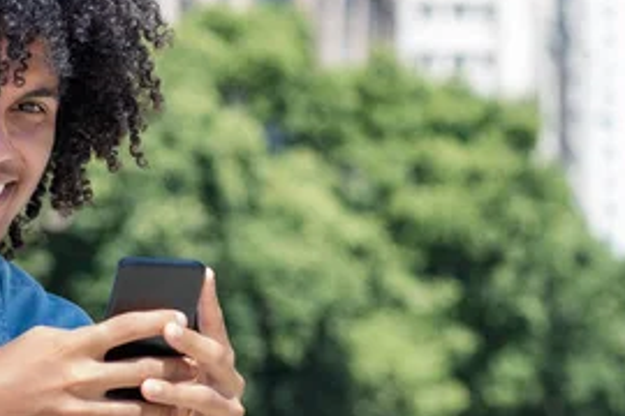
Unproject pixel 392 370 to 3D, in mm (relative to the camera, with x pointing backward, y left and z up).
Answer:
(-39649, -1315, -2687)

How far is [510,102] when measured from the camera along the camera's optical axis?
50.0m

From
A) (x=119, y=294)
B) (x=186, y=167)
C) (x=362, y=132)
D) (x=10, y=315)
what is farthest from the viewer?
(x=362, y=132)

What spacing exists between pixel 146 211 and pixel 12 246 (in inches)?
1077

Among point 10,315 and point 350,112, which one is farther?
point 350,112

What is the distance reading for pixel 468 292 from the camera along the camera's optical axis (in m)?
47.2

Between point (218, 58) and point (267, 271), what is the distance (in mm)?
5457

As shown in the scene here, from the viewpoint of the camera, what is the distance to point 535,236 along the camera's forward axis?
4788cm

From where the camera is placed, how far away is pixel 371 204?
1784 inches

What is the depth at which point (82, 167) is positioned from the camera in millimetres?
3324

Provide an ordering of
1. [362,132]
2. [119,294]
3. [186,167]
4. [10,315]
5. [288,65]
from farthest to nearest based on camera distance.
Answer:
[362,132] > [288,65] > [186,167] > [10,315] > [119,294]

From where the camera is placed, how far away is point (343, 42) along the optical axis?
73271mm

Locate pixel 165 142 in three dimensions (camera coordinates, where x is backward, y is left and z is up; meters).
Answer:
(-32.03, 1.96, 0.88)

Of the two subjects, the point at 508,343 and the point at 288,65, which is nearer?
the point at 288,65

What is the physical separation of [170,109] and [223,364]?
30026 millimetres

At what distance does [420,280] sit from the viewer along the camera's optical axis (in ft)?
151

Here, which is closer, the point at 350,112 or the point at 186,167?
the point at 186,167

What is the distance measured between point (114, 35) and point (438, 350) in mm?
40326

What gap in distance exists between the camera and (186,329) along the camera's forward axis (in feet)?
8.20

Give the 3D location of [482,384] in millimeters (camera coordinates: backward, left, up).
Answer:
(-47276, -3332, -3471)

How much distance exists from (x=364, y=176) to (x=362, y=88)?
271 centimetres

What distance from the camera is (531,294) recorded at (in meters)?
47.7

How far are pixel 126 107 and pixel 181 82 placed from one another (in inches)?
1219
